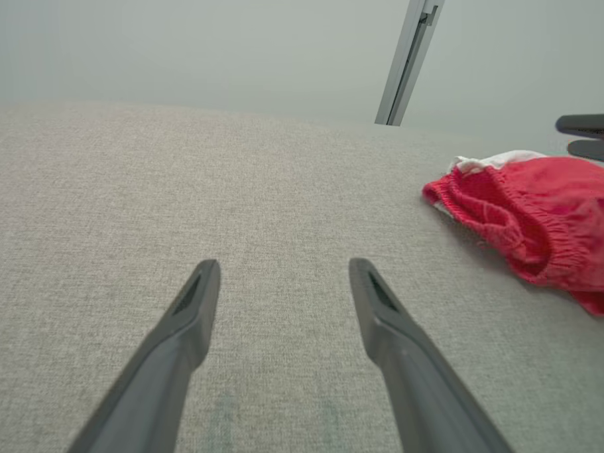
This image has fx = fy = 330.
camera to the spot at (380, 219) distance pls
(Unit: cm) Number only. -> 25.5
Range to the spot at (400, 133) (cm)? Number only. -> 42.5
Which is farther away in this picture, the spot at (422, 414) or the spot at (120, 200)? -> spot at (120, 200)
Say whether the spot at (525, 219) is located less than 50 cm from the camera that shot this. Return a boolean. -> true
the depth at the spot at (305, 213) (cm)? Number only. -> 25.0
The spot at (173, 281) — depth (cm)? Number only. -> 18.4
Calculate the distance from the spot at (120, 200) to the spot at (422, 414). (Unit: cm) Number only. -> 24.1
